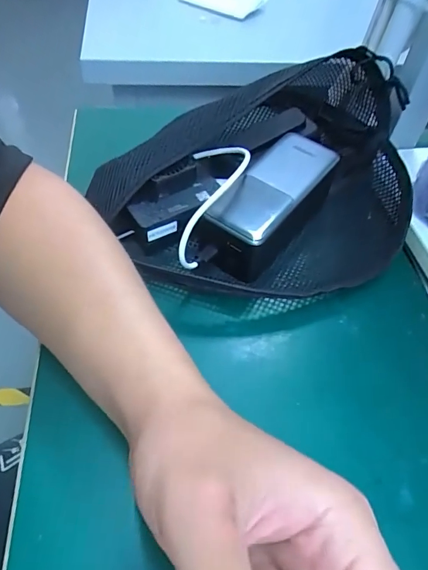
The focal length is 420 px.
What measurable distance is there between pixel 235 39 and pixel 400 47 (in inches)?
16.79

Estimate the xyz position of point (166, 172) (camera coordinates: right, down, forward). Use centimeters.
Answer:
(-3.7, -8.7, 32.4)

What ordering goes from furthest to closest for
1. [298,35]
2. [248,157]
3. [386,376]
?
[298,35] > [248,157] > [386,376]

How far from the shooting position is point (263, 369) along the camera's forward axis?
11.41 inches

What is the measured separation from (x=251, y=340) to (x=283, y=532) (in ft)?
0.56

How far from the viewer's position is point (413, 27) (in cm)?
34.5

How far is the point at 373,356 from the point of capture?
301mm

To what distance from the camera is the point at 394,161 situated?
363mm

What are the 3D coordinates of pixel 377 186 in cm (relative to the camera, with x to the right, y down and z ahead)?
(14.5, -8.7, 37.1)

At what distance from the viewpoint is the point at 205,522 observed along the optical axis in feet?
0.39

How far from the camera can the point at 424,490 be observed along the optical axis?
0.25 metres

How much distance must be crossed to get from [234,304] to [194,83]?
1.191 feet

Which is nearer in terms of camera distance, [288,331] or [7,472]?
[288,331]

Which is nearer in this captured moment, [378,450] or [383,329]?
[378,450]

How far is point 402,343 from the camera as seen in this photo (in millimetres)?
307

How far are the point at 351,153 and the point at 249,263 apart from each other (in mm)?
165

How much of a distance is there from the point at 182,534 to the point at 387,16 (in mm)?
414

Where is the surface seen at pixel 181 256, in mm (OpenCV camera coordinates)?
(-23, -20, 294)

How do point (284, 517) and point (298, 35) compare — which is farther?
point (298, 35)

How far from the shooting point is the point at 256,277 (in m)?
0.34

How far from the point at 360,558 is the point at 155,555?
141 millimetres

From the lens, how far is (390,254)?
0.33m

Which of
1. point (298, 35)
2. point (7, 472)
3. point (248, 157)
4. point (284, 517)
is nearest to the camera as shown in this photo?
point (284, 517)
